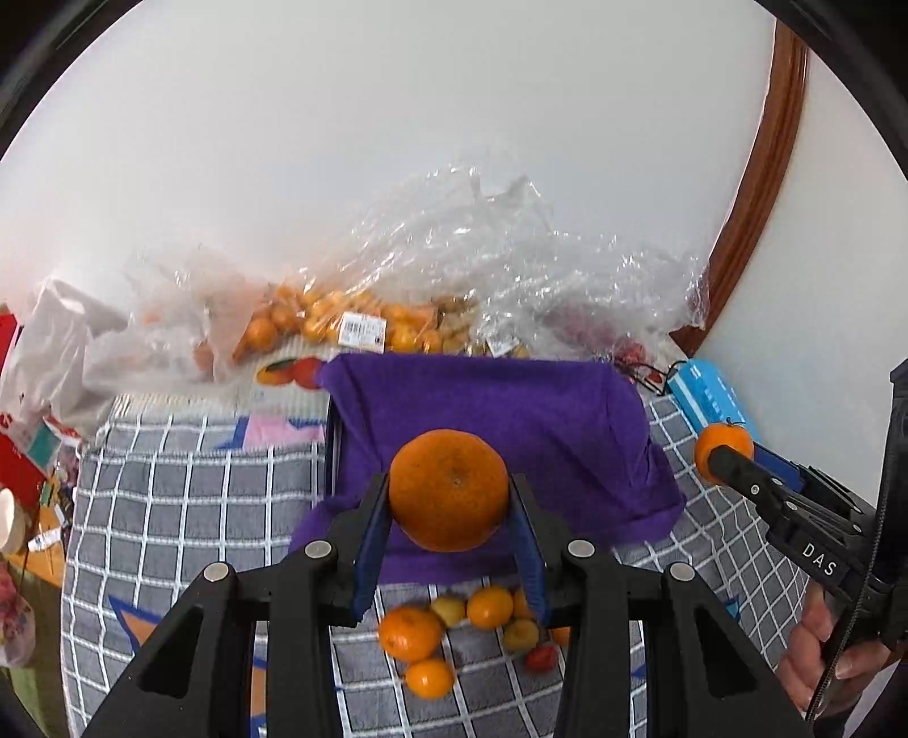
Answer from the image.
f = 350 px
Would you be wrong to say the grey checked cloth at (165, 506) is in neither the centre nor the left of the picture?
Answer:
yes
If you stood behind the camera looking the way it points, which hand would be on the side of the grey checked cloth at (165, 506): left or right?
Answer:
left
